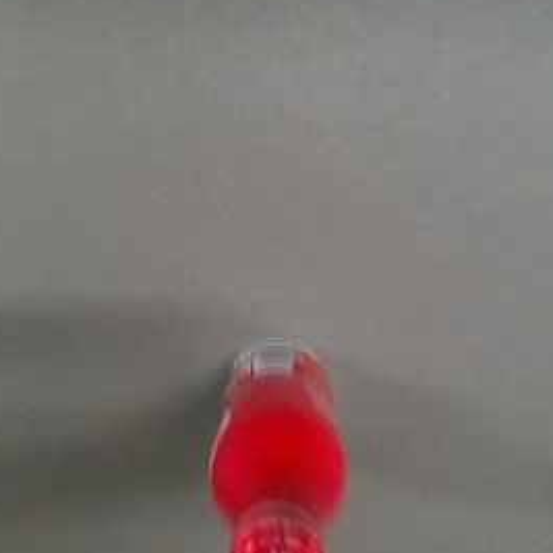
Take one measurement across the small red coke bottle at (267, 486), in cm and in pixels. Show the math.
Actual span ≈ 4.4 cm
Edges: (212, 486), (344, 486)
Span in pixels = 344 - 212 = 132 px
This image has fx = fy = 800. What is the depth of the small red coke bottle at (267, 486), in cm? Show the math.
Depth = focal length * actual span / span in pixels = 800 * 4.4 / 132 = 26.7 cm
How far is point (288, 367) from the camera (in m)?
0.351
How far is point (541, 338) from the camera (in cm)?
37.3
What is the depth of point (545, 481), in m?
0.391
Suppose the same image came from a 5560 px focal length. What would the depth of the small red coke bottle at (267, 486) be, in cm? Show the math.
Depth = focal length * actual span / span in pixels = 5560 * 4.4 / 132 = 185.3 cm
